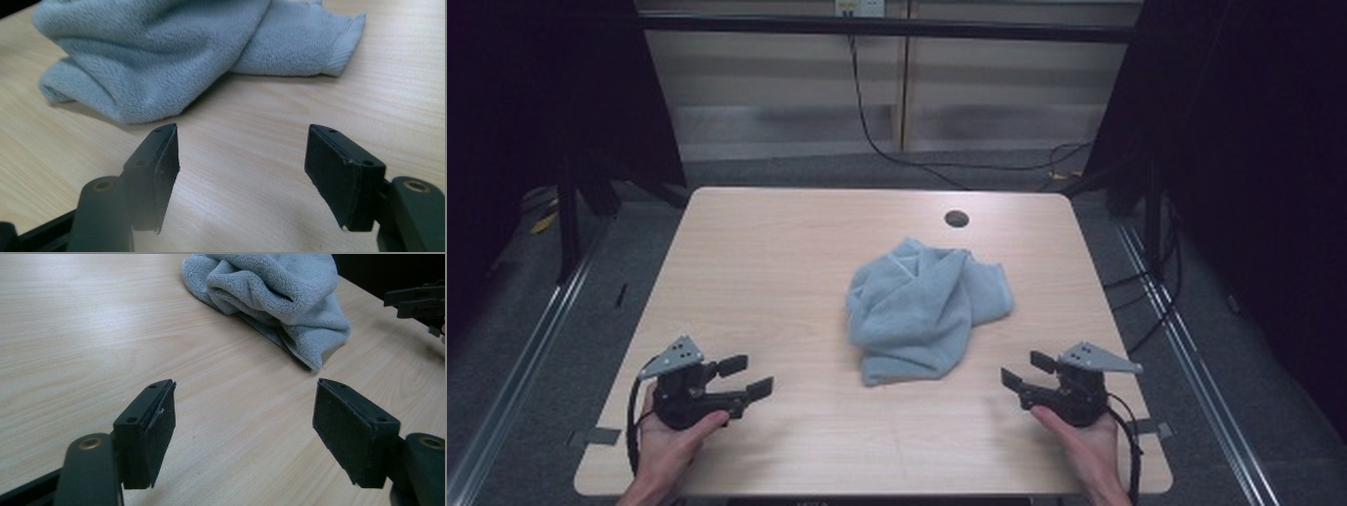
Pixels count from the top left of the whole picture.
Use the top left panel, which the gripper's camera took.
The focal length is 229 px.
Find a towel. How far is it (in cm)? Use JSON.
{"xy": [158, 51], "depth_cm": 18.9}
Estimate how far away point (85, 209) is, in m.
0.054
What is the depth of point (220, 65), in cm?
19.3
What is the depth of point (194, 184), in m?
0.151
